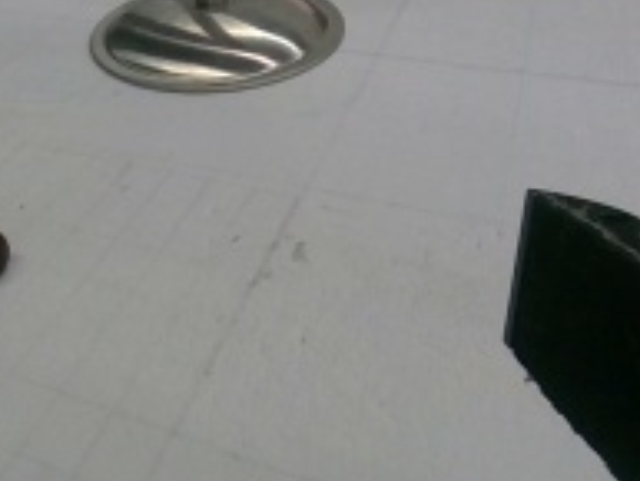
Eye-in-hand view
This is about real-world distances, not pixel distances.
Give me the direct distance from the spot at pixel (562,54) to the spot at pixel (353,58).
Around 0.10 m.
What is the distance between the camera and the spot at pixel (598,14)?
Around 0.43 m.
From this vantage point, how far off is the spot at pixel (562,117)?
Around 0.35 m.
What's the as-the-crow-flies distance from the spot at pixel (598,14) to the spot at pixel (512,77)?
Around 0.09 m.
